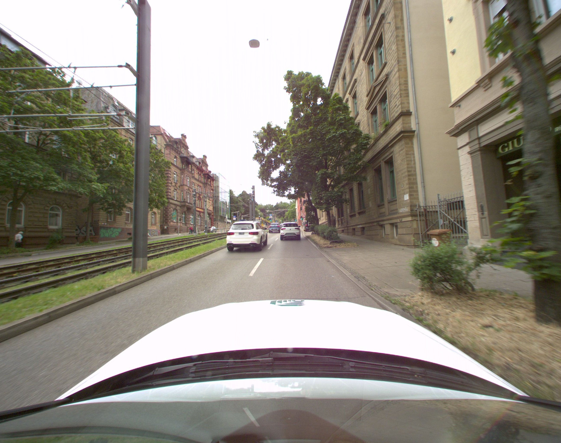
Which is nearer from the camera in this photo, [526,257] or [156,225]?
[526,257]

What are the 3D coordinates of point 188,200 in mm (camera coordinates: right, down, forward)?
(-21784, -4371, 47529)

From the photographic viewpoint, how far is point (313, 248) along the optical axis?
12223 millimetres

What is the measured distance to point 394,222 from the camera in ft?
36.1

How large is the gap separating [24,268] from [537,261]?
12.8 meters

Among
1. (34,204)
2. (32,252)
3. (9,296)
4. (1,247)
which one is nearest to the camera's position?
(9,296)

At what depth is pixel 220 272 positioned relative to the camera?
6.76 meters

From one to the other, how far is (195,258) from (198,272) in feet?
7.75

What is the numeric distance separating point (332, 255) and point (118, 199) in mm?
24715

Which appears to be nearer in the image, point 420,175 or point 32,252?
point 420,175

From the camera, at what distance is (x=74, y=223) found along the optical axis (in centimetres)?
2268

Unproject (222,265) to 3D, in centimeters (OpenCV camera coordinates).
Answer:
(-226, 164, 763)

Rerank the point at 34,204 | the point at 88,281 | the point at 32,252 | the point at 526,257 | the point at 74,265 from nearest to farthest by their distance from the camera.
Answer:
the point at 526,257 → the point at 88,281 → the point at 74,265 → the point at 32,252 → the point at 34,204

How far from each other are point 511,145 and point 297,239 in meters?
14.4

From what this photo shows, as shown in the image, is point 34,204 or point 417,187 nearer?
point 417,187

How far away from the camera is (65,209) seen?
859 inches

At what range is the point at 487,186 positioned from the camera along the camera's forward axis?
5.78 m

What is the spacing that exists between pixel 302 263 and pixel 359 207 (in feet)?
32.4

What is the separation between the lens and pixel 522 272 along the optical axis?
2255mm

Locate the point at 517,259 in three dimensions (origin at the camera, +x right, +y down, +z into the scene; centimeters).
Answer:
(260, 43, 234)

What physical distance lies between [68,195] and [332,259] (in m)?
28.5

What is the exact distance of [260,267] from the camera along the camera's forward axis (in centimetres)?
724

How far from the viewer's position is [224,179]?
7876cm
